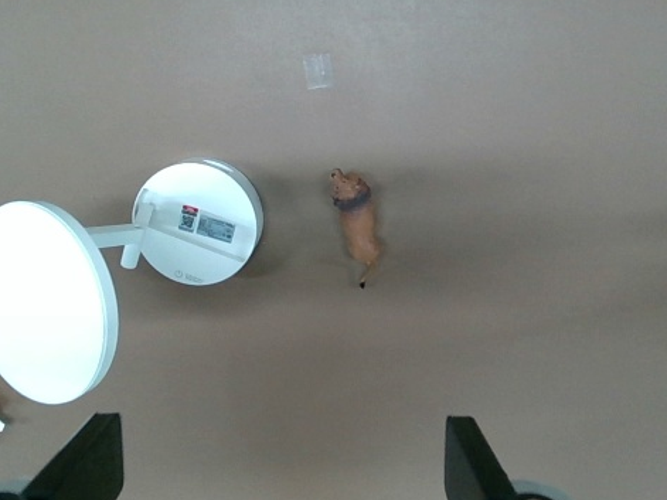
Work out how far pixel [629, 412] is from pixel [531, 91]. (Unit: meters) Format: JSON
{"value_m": 0.348}
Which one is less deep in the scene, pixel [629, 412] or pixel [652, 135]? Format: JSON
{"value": "pixel [652, 135]"}
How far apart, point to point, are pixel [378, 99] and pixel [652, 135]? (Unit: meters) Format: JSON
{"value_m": 0.251}
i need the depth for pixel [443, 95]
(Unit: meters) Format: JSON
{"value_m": 0.494}
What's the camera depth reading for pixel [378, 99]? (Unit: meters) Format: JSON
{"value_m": 0.497}
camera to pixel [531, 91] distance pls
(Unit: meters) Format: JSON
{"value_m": 0.490}
